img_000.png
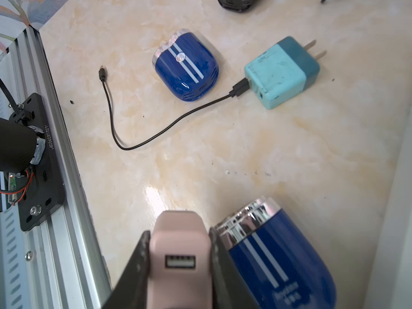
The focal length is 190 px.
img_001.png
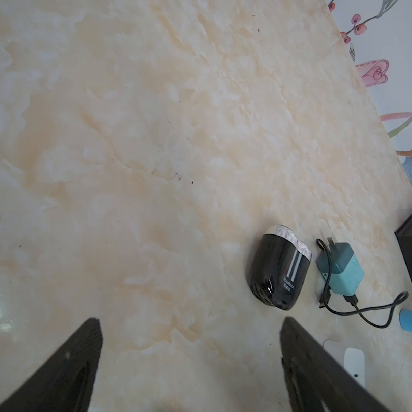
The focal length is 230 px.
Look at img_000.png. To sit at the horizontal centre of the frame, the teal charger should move left.
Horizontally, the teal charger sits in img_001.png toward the right.
